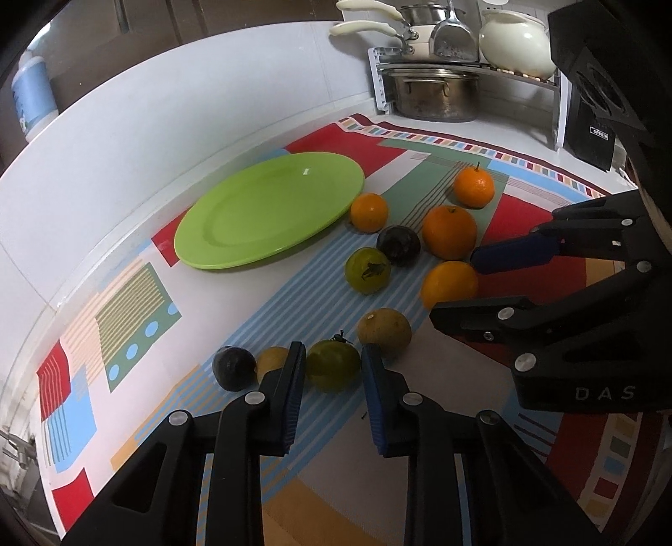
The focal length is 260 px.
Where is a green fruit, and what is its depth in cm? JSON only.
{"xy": [367, 268], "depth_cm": 15.4}
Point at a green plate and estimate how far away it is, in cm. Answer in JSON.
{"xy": [276, 203], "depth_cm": 26.9}
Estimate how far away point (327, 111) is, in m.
0.410
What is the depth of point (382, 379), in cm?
9.0
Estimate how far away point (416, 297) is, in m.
0.159
